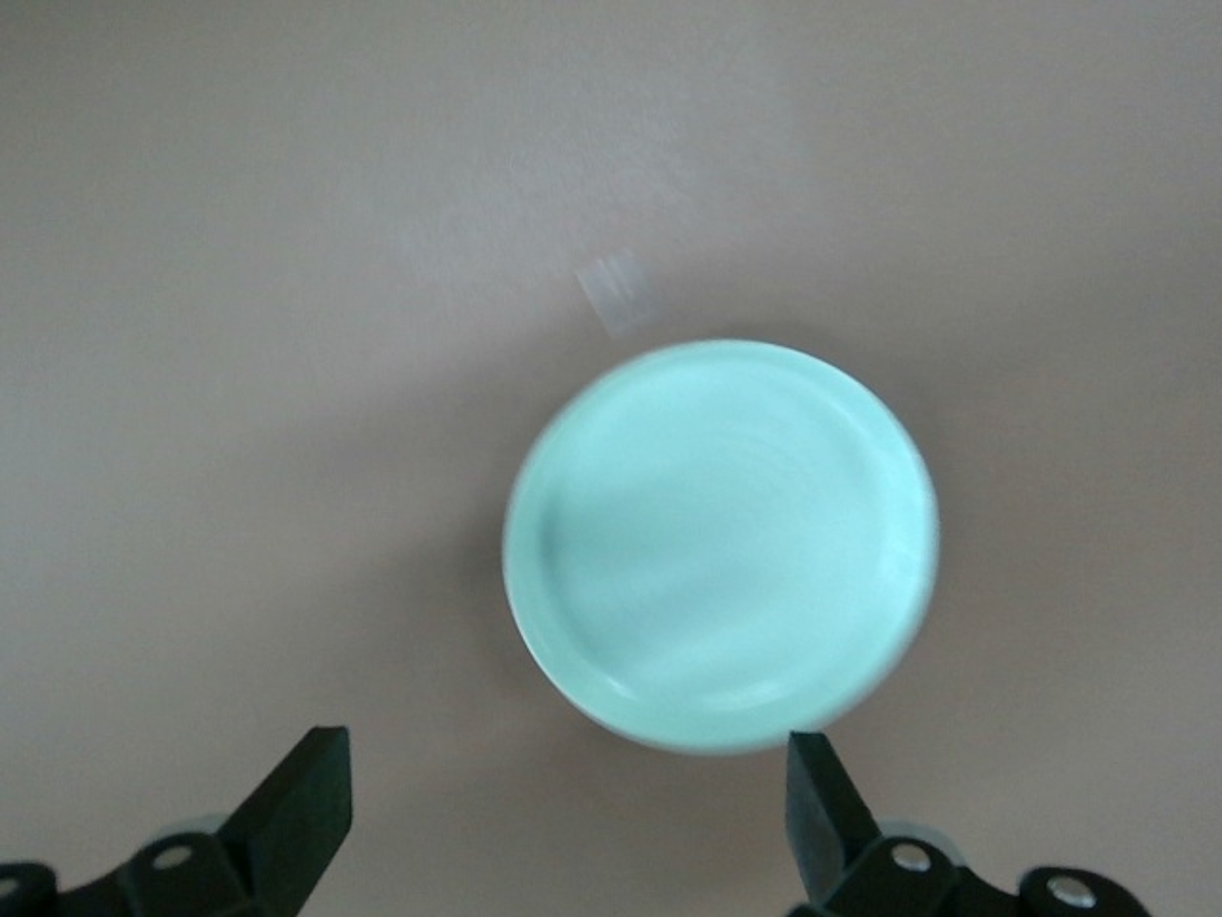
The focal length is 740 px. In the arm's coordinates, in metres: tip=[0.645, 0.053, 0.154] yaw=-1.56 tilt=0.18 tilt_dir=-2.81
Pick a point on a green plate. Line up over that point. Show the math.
Green plate: pixel (724, 545)
Where the gripper would land: (571, 524)
Gap right in the image ≈ 0.065 m
Gap up in the image ≈ -0.012 m
Image right, in the arm's axes = (cos(yaw), sin(yaw)) = (cos(-1.56), sin(-1.56)) = (0.011, -1.000)
Image up, in the arm's axes = (-sin(yaw), cos(yaw)) = (1.000, 0.011)
Move = gap right · image right + gap up · image up = 0.065 · (0.011, -1.000) + (-0.012) · (1.000, 0.011) = (-0.011, -0.065) m
New position = tip + move = (0.645, 0.053) + (-0.011, -0.065) = (0.634, -0.012) m
Length of the move = √((-0.011)² + (-0.065)²) = 0.066 m
Lined up to begin with (within 0.02 m)? 0.066 ≥ 0.02, so no
